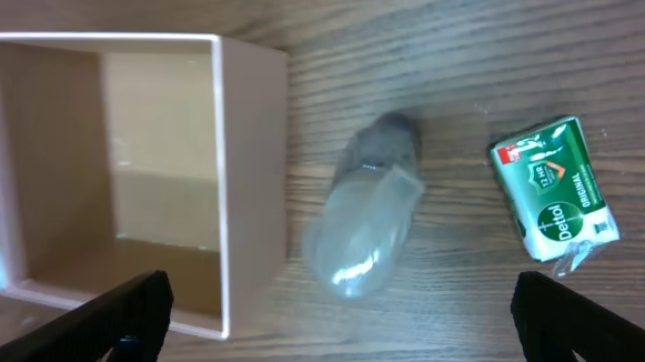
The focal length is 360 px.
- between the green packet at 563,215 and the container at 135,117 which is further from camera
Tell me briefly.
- The container, by depth.
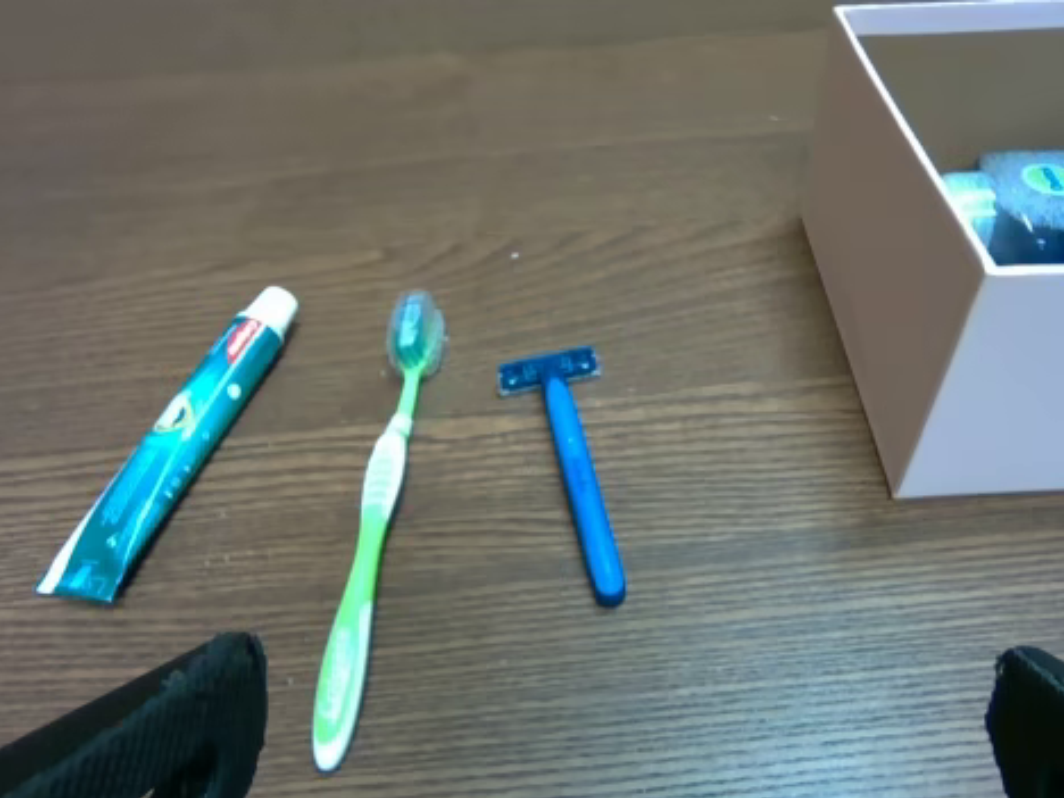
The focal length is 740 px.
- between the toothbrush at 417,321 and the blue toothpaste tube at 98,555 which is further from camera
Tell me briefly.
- The toothbrush, by depth.
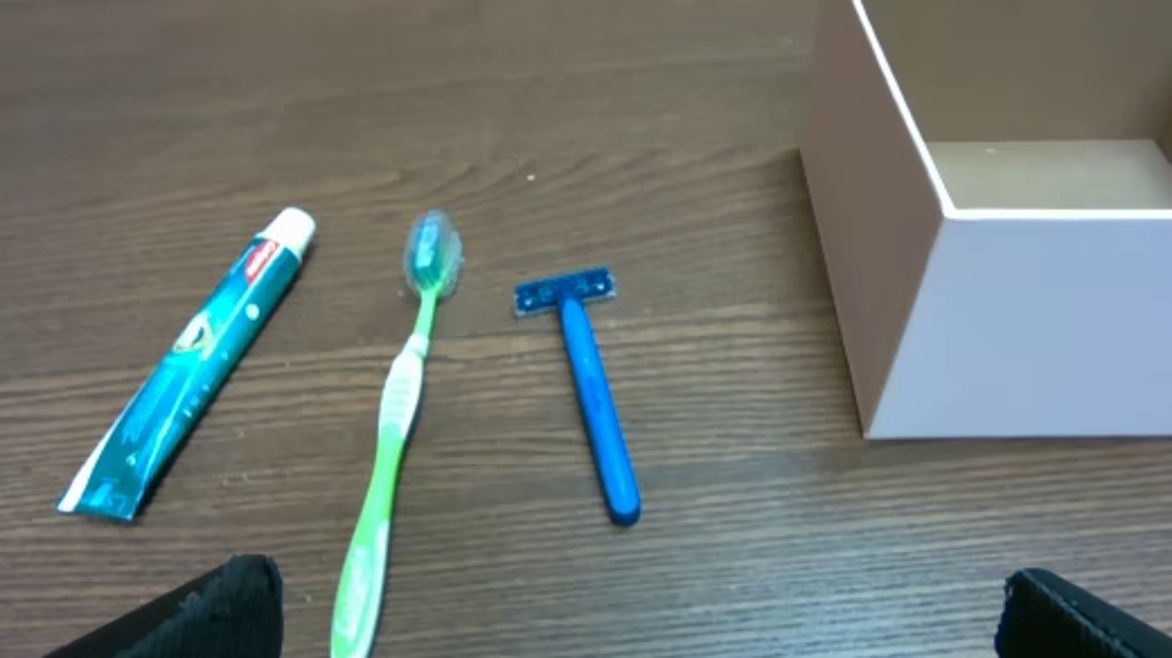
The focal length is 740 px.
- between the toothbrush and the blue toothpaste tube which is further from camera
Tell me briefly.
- The toothbrush, by depth.
